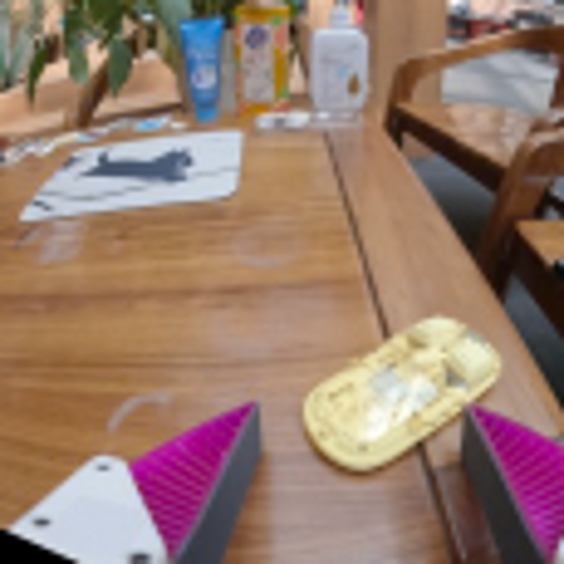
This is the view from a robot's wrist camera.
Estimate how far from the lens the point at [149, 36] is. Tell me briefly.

It's about 92.3cm away.

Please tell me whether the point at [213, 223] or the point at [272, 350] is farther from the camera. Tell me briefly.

The point at [213, 223], I'd say.

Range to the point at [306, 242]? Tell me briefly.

Looks like 34.1cm.

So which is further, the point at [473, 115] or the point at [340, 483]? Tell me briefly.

The point at [473, 115] sits farther back.

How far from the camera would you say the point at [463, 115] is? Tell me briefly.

Estimated at 113.1cm.

